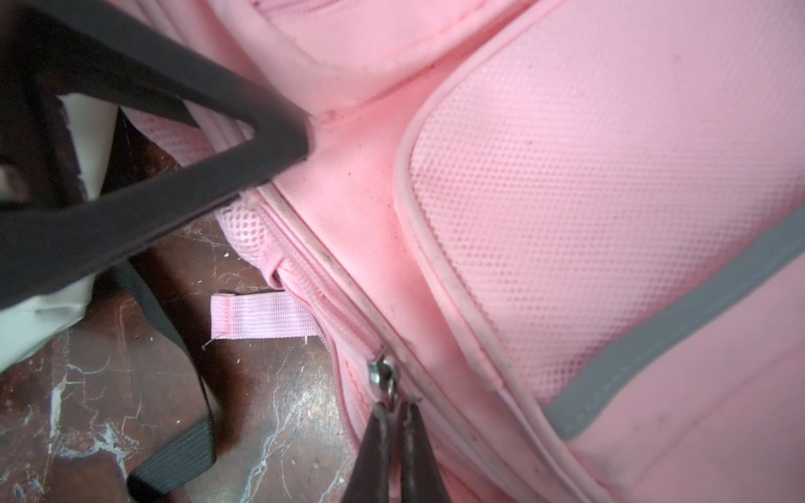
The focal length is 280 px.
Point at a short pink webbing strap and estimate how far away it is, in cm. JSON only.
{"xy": [261, 322], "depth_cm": 17.6}
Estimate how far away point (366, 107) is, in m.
0.094
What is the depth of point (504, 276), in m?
0.078
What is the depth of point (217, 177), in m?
0.073
